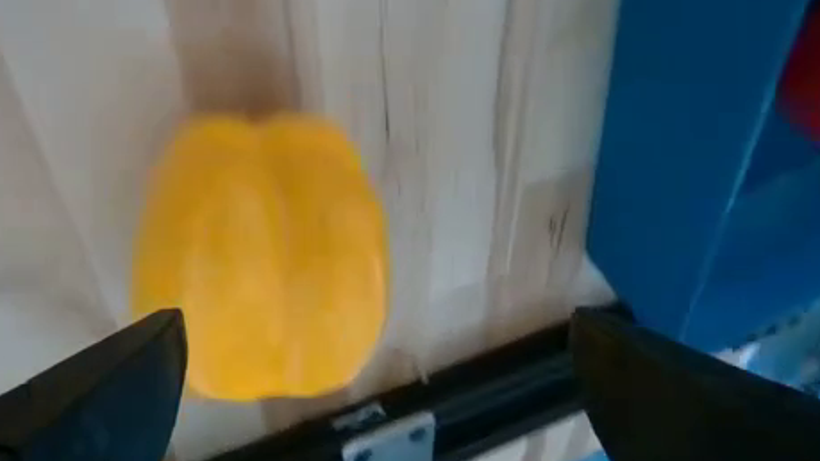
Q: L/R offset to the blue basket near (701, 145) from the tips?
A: right: 11.6 cm
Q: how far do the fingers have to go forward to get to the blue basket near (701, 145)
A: 9.6 cm
